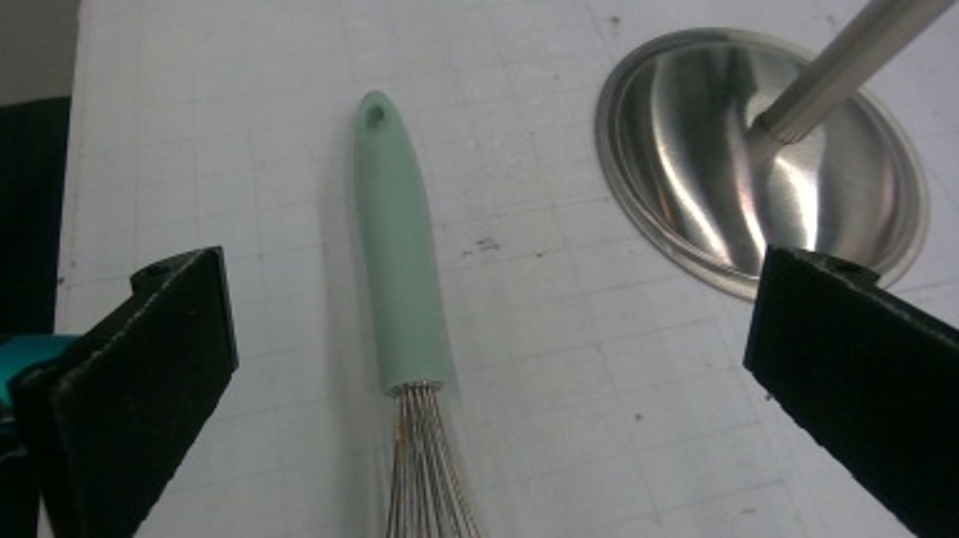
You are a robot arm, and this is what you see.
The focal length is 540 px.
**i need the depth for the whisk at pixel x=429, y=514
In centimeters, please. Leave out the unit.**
17.1

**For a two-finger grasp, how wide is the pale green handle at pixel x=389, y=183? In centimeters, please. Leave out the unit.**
2.4

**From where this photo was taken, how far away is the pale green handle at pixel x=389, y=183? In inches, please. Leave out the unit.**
7.8

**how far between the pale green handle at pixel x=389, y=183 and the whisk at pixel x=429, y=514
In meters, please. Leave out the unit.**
0.112

